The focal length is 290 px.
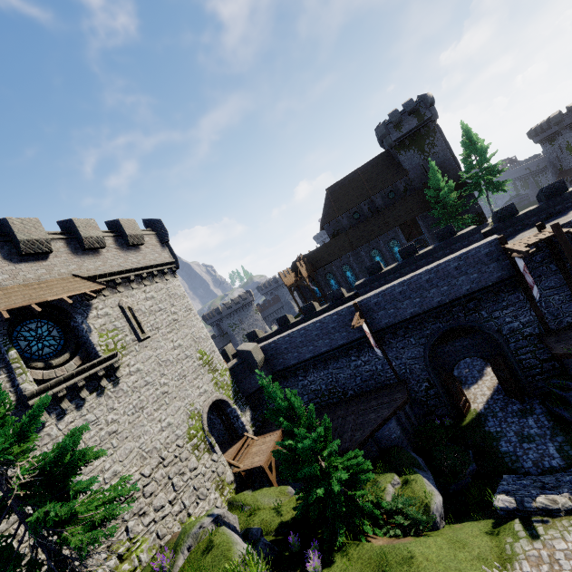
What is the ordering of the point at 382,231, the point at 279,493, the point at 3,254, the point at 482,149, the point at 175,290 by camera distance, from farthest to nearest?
the point at 382,231 > the point at 482,149 > the point at 175,290 > the point at 279,493 > the point at 3,254

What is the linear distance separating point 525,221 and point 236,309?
204 ft

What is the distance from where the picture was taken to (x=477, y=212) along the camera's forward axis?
4174cm

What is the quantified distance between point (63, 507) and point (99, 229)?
47.6ft

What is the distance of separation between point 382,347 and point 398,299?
410 centimetres

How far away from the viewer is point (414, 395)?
2210 centimetres

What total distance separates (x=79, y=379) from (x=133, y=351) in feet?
11.4

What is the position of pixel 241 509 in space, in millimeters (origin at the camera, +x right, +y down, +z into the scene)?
(-2365, 11976, 15527)

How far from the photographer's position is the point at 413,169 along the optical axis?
43.3m

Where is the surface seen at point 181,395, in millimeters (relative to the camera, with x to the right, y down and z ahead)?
(-6424, 6777, 17928)

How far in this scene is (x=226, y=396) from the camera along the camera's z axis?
20.8 metres

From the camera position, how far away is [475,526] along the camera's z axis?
475 inches

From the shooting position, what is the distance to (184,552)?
1037cm

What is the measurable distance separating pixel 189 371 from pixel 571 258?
23.5m

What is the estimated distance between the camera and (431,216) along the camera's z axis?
4110cm

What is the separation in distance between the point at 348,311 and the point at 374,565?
46.7ft

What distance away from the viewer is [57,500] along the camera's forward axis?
25.8 feet

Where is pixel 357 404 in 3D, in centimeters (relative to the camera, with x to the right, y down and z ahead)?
(545, 903, 2203)

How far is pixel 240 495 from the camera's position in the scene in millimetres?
16536

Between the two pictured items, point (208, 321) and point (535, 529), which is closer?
point (535, 529)

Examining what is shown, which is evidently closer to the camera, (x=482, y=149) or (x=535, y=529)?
(x=535, y=529)

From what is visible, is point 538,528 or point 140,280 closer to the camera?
point 538,528

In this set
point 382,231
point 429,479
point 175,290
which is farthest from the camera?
point 382,231
